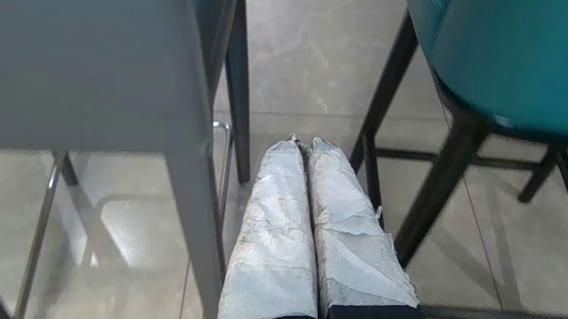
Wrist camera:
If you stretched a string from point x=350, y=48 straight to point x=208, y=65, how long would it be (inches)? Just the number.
42.5
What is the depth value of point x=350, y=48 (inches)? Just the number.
58.2
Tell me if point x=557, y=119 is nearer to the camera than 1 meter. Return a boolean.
true
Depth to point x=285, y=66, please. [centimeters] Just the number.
140.9
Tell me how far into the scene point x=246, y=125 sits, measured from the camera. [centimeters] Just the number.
96.4
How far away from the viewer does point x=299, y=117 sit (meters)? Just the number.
1.267
